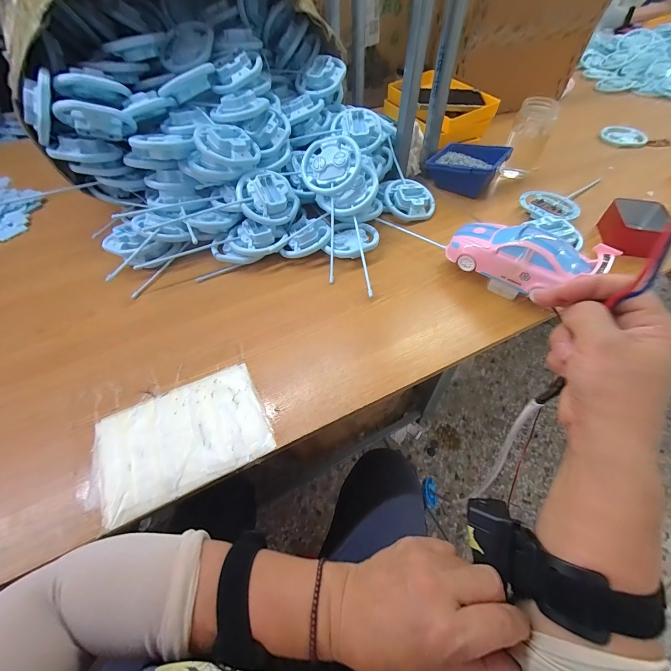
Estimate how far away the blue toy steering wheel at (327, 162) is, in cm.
56.4
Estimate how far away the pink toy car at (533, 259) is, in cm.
44.8
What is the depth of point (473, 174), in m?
0.655
